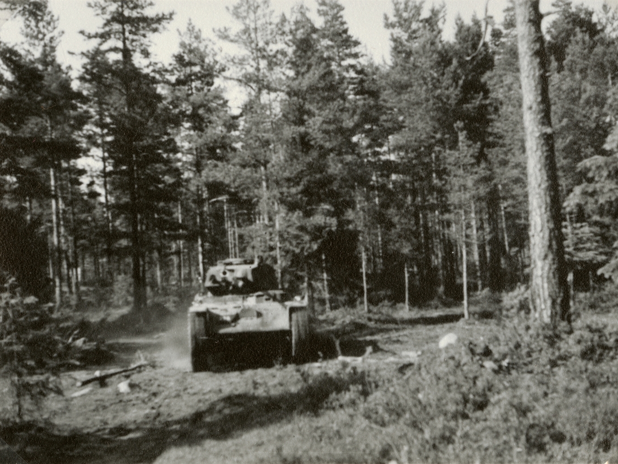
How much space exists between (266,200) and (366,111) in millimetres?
6754

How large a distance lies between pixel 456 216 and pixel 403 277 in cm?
850

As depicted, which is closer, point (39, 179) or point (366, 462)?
point (366, 462)

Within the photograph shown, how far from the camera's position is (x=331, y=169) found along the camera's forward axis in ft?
58.7

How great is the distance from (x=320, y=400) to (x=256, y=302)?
4314mm

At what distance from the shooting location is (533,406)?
5087mm

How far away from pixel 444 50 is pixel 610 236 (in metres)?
11.4

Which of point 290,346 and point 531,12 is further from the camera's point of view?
point 290,346

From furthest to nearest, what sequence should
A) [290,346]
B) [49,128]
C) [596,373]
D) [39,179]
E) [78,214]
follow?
[78,214]
[49,128]
[39,179]
[290,346]
[596,373]

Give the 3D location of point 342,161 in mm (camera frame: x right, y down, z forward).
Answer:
(1252, -2627, 17826)

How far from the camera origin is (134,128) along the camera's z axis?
20.6 metres

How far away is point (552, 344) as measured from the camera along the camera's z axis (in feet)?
21.6

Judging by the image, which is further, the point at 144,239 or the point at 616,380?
the point at 144,239

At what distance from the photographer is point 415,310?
22.1 metres

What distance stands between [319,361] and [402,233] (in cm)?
1347

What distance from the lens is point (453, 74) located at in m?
23.6

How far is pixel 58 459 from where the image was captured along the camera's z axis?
5.71 m

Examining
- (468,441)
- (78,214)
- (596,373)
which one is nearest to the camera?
(468,441)

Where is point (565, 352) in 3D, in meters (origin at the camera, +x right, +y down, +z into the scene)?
(3.44, 1.62, 6.33)

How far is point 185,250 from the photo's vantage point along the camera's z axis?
141 feet

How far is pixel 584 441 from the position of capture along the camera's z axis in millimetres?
4474

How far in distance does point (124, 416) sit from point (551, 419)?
19.5 feet

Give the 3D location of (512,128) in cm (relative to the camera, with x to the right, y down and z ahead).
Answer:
(919, -466, 2131)
